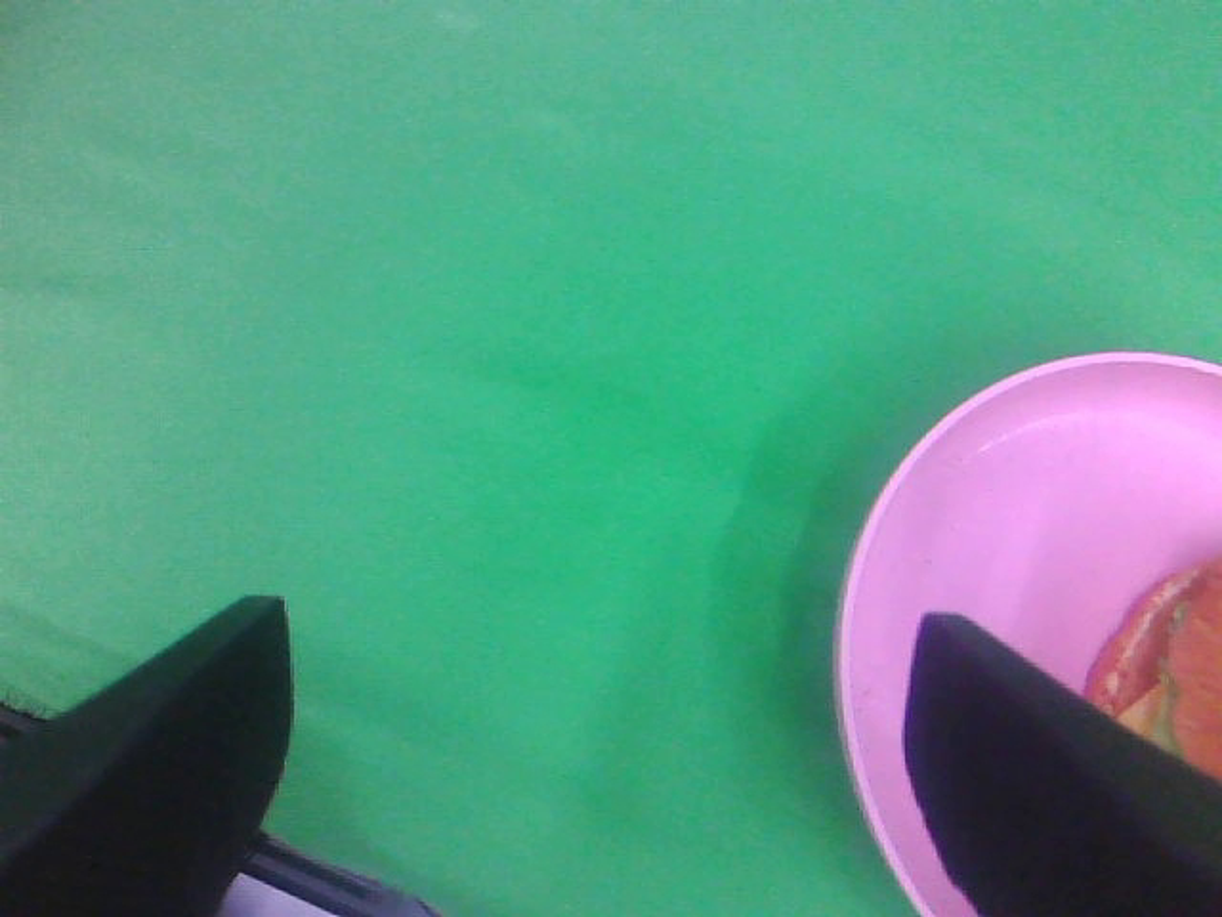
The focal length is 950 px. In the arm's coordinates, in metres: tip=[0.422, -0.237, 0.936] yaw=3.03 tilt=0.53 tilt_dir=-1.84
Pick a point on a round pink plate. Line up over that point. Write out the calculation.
Round pink plate: at (1062, 488)
Spot straight below the gripper: (545, 611)
Gap right in the image ≈ 0.171 m
Gap up in the image ≈ 0.040 m
Image right, in the arm's axes = (cos(yaw), sin(yaw)) = (cos(3.03), sin(3.03)) = (-0.994, 0.111)
Image up, in the arm's axes = (-sin(yaw), cos(yaw)) = (-0.111, -0.994)
Move = gap right * image right + gap up * image up = 0.171 * (-0.994, 0.111) + 0.040 * (-0.111, -0.994) = (-0.174, -0.021) m
New position = tip + move = (0.422, -0.237) + (-0.174, -0.021) = (0.248, -0.258) m
Length of the move = sqrt((-0.174)^2 + (-0.021)^2) = 0.175 m
Lined up already (within 0.02 m)? 0.175 >= 0.02, so no
